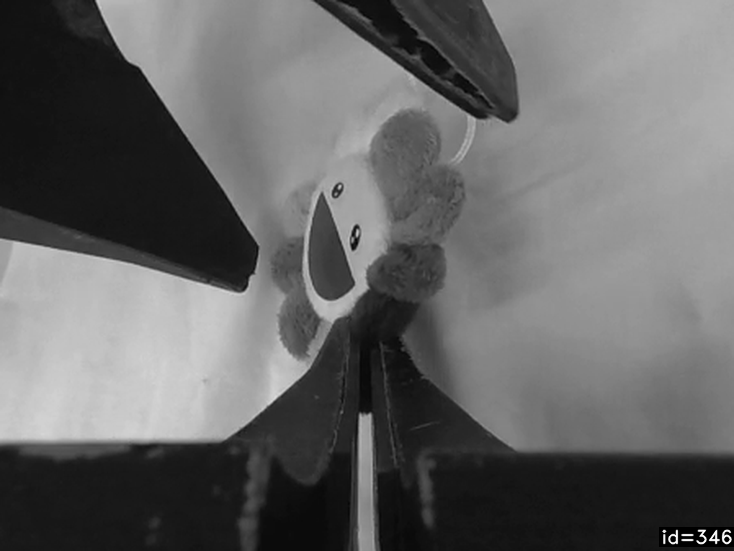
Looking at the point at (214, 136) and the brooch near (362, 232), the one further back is the point at (214, 136).
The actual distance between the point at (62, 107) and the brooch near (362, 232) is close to 0.073 meters.
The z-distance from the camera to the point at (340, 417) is 0.090 meters.
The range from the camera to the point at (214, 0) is 0.221 meters.
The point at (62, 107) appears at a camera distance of 0.142 meters.
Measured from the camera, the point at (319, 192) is 0.153 meters away.
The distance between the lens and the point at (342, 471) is 0.067 meters.
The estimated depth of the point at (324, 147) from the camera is 0.183 meters.
